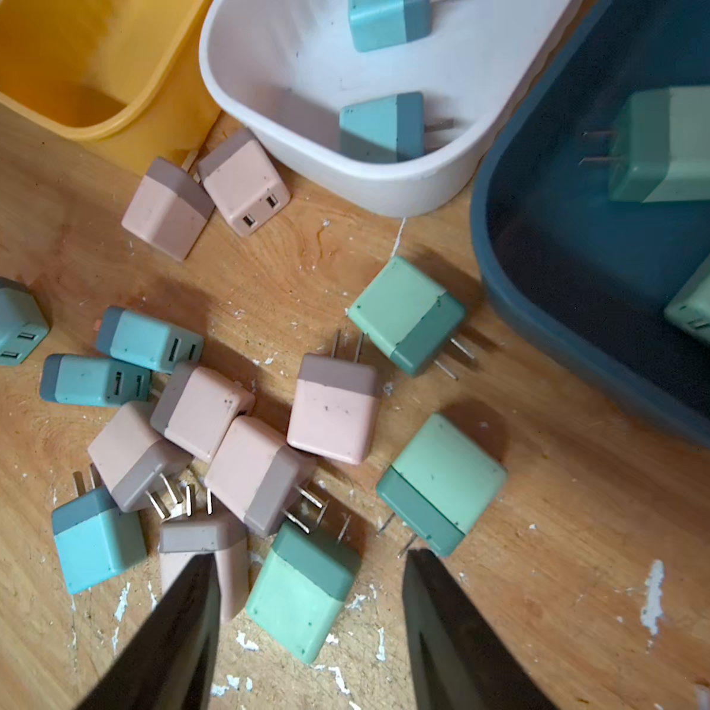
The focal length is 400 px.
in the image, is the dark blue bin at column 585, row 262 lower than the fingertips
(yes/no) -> No.
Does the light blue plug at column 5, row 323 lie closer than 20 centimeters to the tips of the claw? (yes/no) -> no
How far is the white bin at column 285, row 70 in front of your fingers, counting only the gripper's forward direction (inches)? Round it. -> Something like 10 inches.
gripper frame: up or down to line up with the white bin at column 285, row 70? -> For pointing at the white bin at column 285, row 70, the required vertical shift in the gripper's own frame is up.
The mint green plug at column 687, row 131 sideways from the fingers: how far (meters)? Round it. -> From here, 0.16 meters right.
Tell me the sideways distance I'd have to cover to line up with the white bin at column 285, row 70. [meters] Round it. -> Roughly 0.02 meters left for the white bin at column 285, row 70.
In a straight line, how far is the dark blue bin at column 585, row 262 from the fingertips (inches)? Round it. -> Around 8 inches to the dark blue bin at column 585, row 262.
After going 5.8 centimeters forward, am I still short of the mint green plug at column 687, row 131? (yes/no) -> yes
